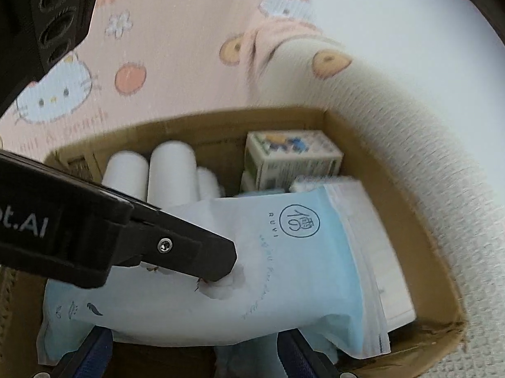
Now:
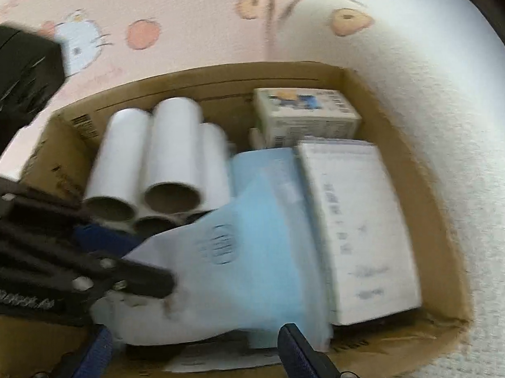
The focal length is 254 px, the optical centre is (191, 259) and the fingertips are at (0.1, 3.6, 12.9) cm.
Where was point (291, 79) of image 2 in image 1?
[279, 123]
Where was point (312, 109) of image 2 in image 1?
[300, 151]
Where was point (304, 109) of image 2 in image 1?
[293, 151]
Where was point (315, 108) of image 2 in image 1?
[302, 149]
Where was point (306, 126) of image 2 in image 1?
[295, 167]
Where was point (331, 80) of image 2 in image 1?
[315, 122]
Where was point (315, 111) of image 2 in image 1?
[303, 152]
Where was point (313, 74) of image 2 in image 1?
[299, 117]
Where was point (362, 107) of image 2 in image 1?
[345, 145]
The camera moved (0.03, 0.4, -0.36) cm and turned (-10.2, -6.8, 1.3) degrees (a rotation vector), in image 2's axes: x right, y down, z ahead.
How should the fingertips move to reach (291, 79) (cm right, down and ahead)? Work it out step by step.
Match in image 1: (279, 123)
Lens distortion: too large to triangulate
Estimated depth ~ 18.7 cm
Right of the camera ~ 9.8 cm
Down from the camera ~ -17.6 cm
From the fingertips = (right, down, depth) - fingertips = (9.8, -17.6, 18.7) - (0.1, 3.6, 12.9) = (9.7, -21.2, 5.8) cm
Between the fingers? no
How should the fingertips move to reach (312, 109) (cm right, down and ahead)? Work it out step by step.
Match in image 1: (300, 151)
Lens distortion: too large to triangulate
Estimated depth ~ 17.3 cm
Right of the camera ~ 10.5 cm
Down from the camera ~ -12.9 cm
From the fingertips = (right, down, depth) - fingertips = (10.5, -12.9, 17.3) - (0.1, 3.6, 12.9) = (10.4, -16.5, 4.4) cm
Between the fingers? no
